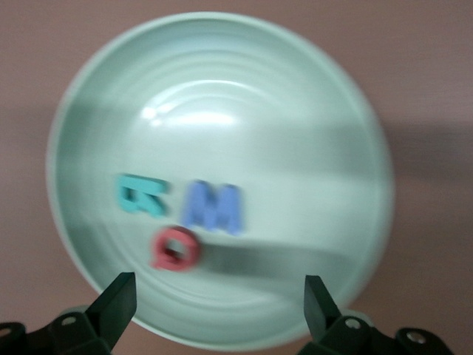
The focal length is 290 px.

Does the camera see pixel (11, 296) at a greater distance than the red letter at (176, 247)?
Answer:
yes
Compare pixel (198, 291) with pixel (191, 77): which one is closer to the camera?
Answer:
pixel (191, 77)
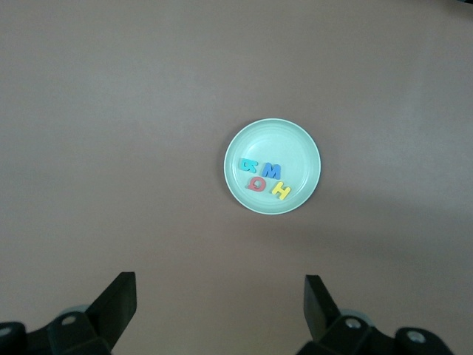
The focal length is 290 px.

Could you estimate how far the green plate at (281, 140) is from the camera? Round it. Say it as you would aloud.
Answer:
sixty-one centimetres
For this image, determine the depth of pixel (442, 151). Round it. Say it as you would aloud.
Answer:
sixty-one centimetres
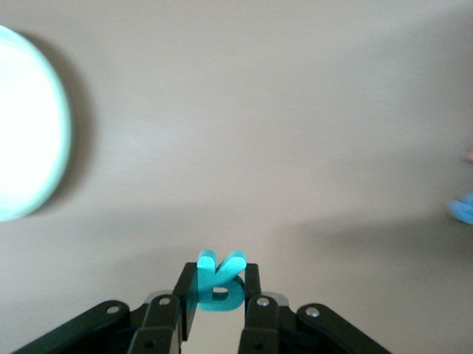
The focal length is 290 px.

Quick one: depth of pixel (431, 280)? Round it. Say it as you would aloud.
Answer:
twenty-six centimetres
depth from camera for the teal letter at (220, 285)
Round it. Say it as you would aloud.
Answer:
fifteen centimetres
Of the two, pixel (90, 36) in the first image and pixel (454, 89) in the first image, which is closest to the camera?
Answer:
pixel (454, 89) in the first image
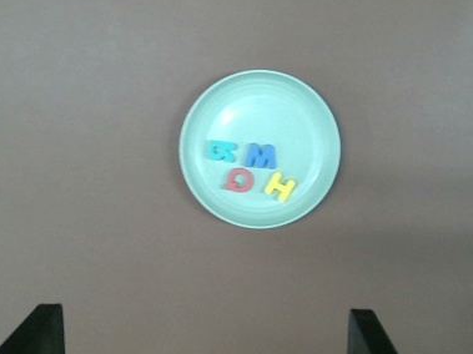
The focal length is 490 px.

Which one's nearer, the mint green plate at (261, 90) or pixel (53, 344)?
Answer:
pixel (53, 344)
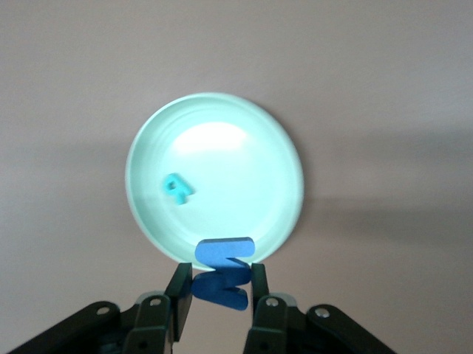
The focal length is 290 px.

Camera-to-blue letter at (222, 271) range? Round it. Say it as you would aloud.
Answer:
fifteen centimetres
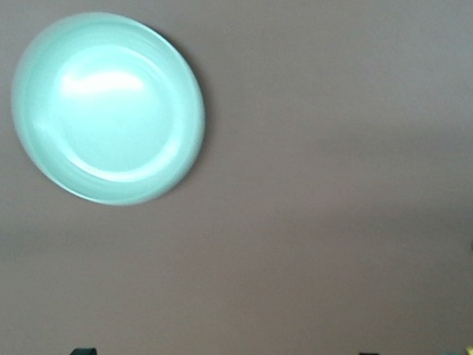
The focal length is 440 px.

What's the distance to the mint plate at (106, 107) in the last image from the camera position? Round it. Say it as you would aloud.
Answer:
fifty centimetres
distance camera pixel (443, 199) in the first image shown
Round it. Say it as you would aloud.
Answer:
seventeen centimetres
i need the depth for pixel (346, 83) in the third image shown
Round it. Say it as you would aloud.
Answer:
twenty-five centimetres
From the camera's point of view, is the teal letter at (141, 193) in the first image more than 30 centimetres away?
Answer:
no
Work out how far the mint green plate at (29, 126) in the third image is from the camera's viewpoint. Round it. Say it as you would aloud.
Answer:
twenty-nine centimetres
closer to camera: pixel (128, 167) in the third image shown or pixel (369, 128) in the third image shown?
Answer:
pixel (369, 128) in the third image shown
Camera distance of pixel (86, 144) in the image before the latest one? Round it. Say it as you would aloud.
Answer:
thirty-seven centimetres
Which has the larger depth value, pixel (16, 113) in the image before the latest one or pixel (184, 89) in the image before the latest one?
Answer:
pixel (16, 113) in the image before the latest one
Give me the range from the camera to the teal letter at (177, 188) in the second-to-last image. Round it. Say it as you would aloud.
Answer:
thirty-four centimetres
